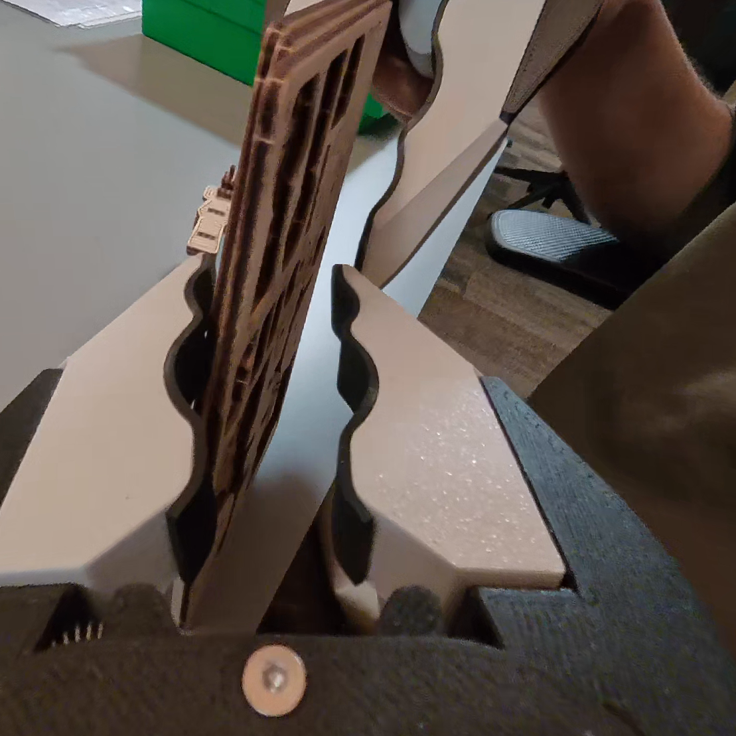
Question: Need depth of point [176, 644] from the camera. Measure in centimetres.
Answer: Measured from the camera, point [176, 644] is 5.3 centimetres away.

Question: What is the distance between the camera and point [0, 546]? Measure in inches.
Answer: Along the camera's viewing axis, point [0, 546] is 2.4 inches out.

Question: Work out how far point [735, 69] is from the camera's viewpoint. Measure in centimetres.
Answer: From where the picture was taken, point [735, 69] is about 183.4 centimetres away.

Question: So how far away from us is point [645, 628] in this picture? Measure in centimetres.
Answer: In this image, the depth of point [645, 628] is roughly 6.7 centimetres.

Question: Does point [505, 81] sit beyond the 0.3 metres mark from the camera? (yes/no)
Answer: no

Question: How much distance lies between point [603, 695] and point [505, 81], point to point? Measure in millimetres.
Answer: A string stretched from point [603, 695] to point [505, 81] would measure 138 millimetres.

